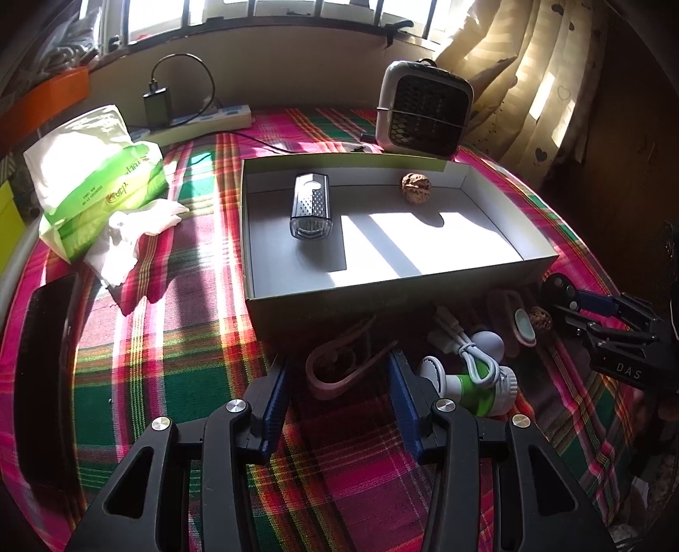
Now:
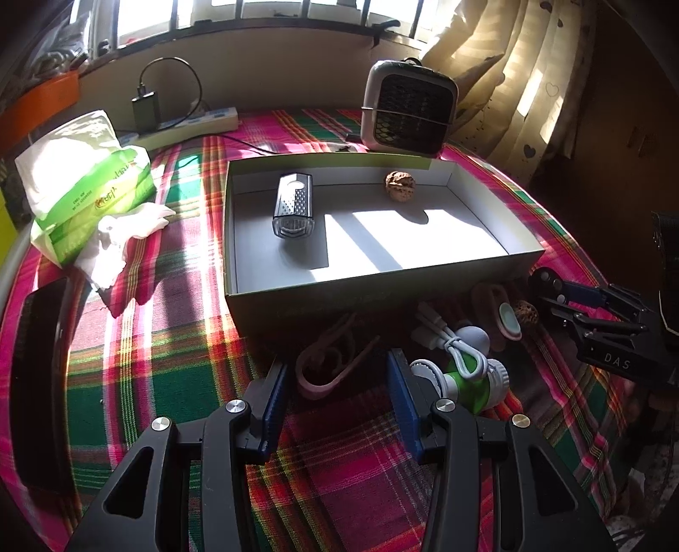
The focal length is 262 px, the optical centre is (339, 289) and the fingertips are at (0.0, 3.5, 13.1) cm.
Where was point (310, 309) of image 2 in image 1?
[331, 313]
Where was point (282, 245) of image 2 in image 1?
[299, 246]
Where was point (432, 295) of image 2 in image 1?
[448, 300]
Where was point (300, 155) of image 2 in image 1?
[315, 155]
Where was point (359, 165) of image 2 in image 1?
[375, 166]
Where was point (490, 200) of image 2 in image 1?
[504, 203]
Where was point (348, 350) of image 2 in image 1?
[364, 352]
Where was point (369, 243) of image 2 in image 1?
[387, 246]
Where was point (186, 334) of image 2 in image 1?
[200, 334]
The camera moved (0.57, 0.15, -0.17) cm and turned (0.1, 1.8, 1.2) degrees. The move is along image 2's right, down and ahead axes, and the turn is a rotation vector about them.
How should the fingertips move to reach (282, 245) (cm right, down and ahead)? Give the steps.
Match in image 1: (299, 246)
Lens distortion: small
With the camera's turn undone = (299, 246) rotated by (-0.1, -1.8, -1.2) degrees = (290, 247)
Parallax in x = 290 - 282 = 8 px, too small to triangulate
Estimated depth: about 17.5 cm
Right of the camera = (x - centre x) * depth / focal length = (282 - 339) * 17.5 / 262 = -3.8 cm
Down from the camera = (y - centre y) * depth / focal length = (245 - 289) * 17.5 / 262 = -2.9 cm
From the fingertips = (right, down, depth) - fingertips = (-3.8, -2.9, 17.5) - (0.0, 3.5, 13.1) = (-3.8, -6.4, 4.4) cm
Between the fingers? no
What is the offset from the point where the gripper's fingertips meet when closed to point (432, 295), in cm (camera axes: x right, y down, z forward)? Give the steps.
Match in image 1: (448, 300)
Lens distortion: small
With the camera's turn undone = (448, 300) rotated by (-0.1, -1.8, -1.2) degrees = (439, 298)
Parallax in x = 439 - 432 = 7 px, too small to triangulate
Estimated depth: about 15.7 cm
Right of the camera: about 5.8 cm
Down from the camera: about 0.4 cm
From the fingertips = (right, down, depth) - fingertips = (5.8, 0.4, 15.7) - (0.0, 3.5, 13.1) = (5.8, -3.1, 2.6) cm
Between the fingers? no
